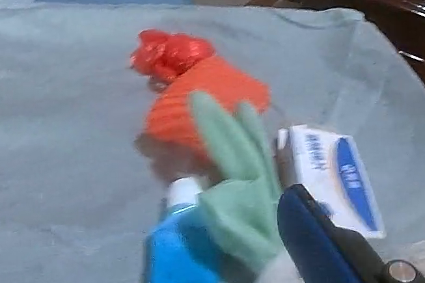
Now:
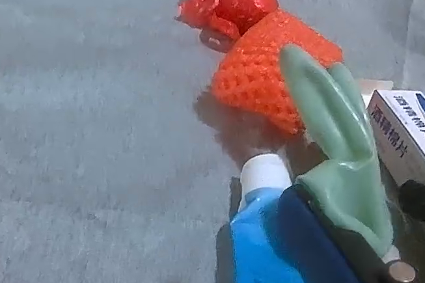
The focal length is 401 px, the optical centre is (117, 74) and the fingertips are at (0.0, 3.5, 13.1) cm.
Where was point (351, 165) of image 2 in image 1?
[243, 184]
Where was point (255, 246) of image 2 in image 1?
[171, 249]
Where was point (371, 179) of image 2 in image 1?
[260, 194]
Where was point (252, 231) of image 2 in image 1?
[169, 237]
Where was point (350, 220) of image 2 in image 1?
[241, 226]
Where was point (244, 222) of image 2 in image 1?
[163, 230]
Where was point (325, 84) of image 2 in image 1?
[223, 120]
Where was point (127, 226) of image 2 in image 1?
[74, 237]
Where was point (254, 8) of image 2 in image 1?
[191, 56]
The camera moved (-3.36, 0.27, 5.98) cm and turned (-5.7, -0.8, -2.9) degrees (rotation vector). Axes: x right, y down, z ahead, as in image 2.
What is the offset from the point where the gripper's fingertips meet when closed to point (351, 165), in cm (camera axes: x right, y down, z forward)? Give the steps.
Match in image 1: (243, 184)
Lens distortion: too large to triangulate
Depth ≈ 15.2 cm
Right of the camera ≈ 10.3 cm
Down from the camera ≈ 4.0 cm
From the fingertips = (right, down, depth) − fingertips = (10.3, 4.0, 15.2) − (0.0, 3.5, 13.1) = (10.3, 0.5, 2.1) cm
Between the fingers? no
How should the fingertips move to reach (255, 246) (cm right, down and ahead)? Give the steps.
Match in image 1: (171, 249)
Lens distortion: too large to triangulate
Depth ≈ 16.1 cm
Right of the camera ≈ 6.2 cm
Down from the camera ≈ 7.7 cm
From the fingertips = (right, down, depth) − fingertips = (6.2, 7.7, 16.1) − (0.0, 3.5, 13.1) = (6.2, 4.2, 3.0) cm
Between the fingers? no
